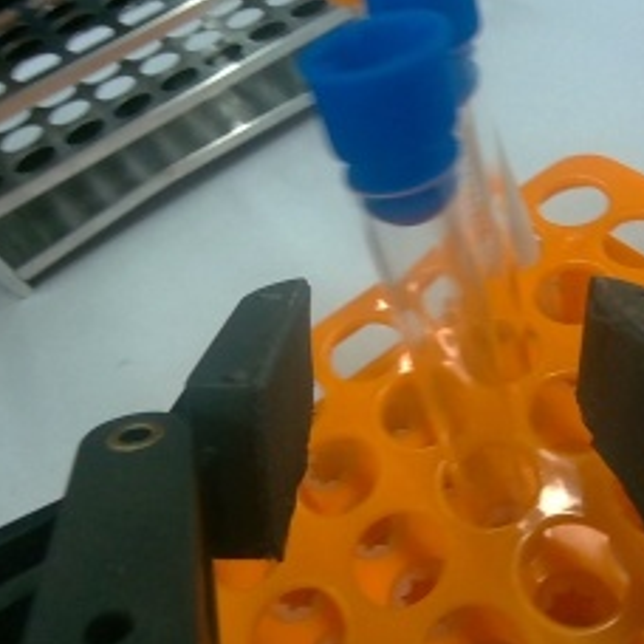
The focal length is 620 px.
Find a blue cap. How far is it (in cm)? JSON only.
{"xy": [377, 69], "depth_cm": 6.1}
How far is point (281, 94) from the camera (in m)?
0.291
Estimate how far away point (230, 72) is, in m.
0.266
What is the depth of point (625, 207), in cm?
15.6
